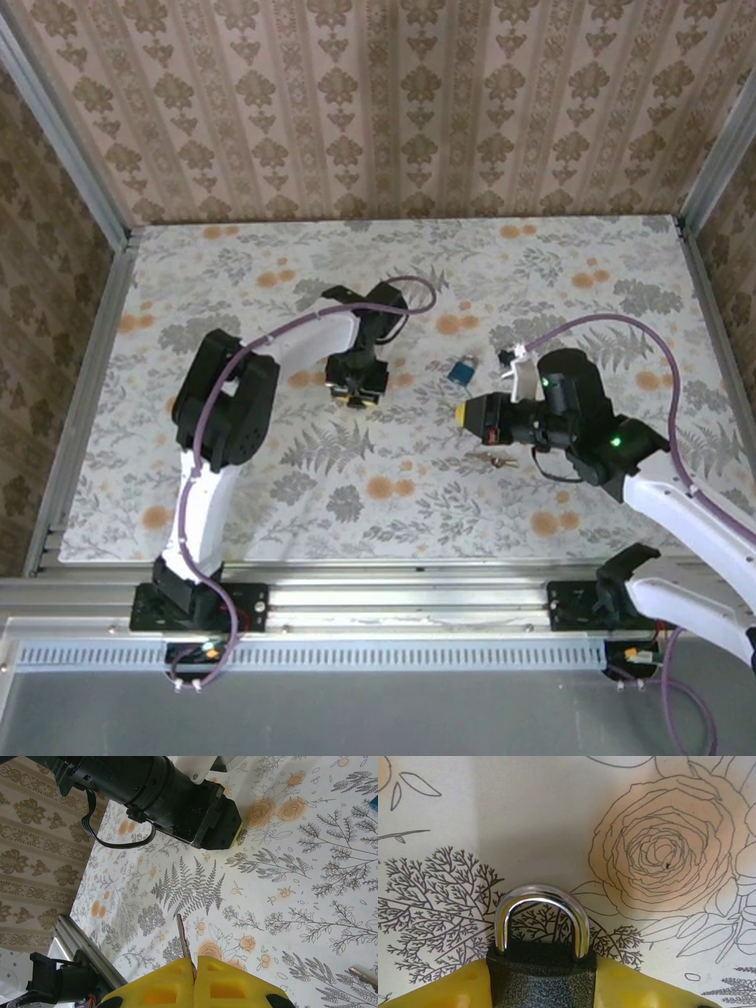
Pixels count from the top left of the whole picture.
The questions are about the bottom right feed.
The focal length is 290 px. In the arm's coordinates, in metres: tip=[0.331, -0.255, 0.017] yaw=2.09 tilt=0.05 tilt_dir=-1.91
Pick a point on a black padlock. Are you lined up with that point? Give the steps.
Black padlock: at (541, 989)
Going straight down, the gripper lands at: (545, 975)
Error right in the picture ≈ 0.000 m
Error up in the picture ≈ 0.006 m (measured parallel to the ground, though from here the point appears below the landing spot)
Picture right, in the arm's axes = (cos(yaw), sin(yaw)) = (cos(2.09), sin(2.09)) = (-0.496, 0.868)
Picture up, in the arm's axes = (-sin(yaw), cos(yaw)) = (-0.868, -0.496)
Move = error right × picture right + error up × picture up = 0.000 × (-0.496, 0.868) + 0.006 × (-0.868, -0.496) = (-0.005, -0.003) m
Goal = tip + move = (0.331, -0.255) + (-0.005, -0.003) = (0.326, -0.258) m
Distance to move = √((-0.005)² + (-0.003)²) = 0.006 m
Lined up (within 0.02 m)? 0.006 < 0.02, so yes
